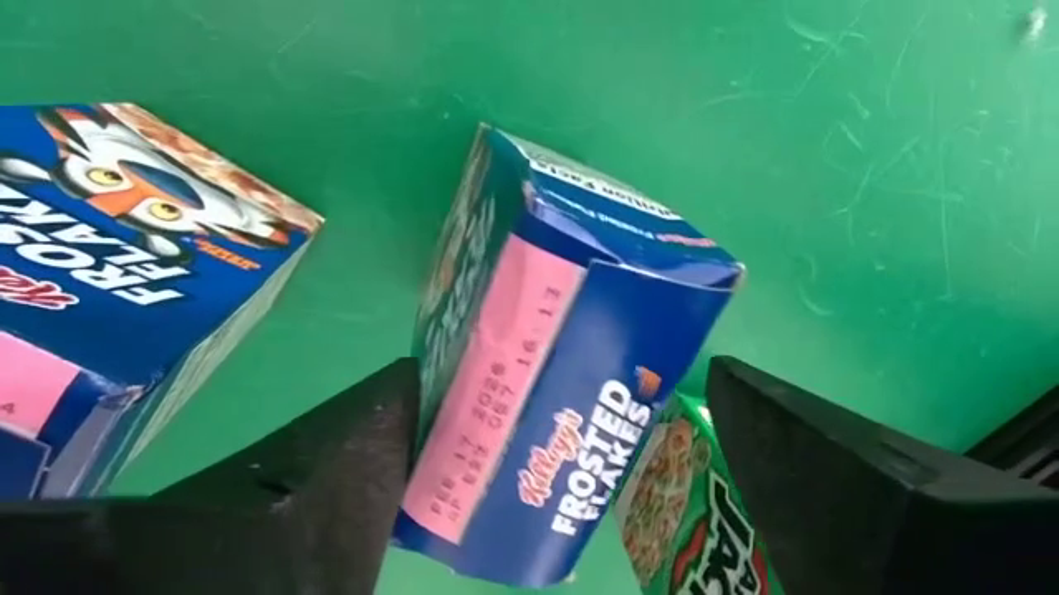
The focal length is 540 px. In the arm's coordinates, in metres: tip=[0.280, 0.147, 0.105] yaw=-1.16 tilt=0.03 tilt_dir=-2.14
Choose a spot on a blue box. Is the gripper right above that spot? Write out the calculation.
Blue box: at (563, 397)
Where the gripper would land: (580, 387)
Error right in the image ≈ -0.005 m
Error up in the image ≈ 0.010 m
Image right, in the arm's axes = (cos(yaw), sin(yaw)) = (cos(-1.16), sin(-1.16)) = (0.399, -0.917)
Image up, in the arm's axes = (-sin(yaw), cos(yaw)) = (0.917, 0.399)
Move = error right * image right + error up * image up = -0.005 * (0.399, -0.917) + 0.010 * (0.917, 0.399) = (0.007, 0.009) m
Goal = tip + move = (0.280, 0.147) + (0.007, 0.009) = (0.287, 0.156) m
Distance to move = sqrt(0.007^2 + 0.009^2) = 0.011 m
Lined up (within 0.02 m)? 0.011 < 0.02, so yes
